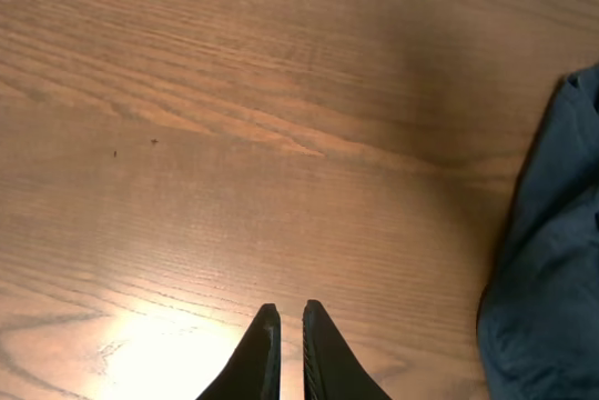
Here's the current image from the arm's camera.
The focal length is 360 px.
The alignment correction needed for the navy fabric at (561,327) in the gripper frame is 248 millimetres to the right and 171 millimetres down.
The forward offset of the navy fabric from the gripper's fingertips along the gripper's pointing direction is 177 millimetres.
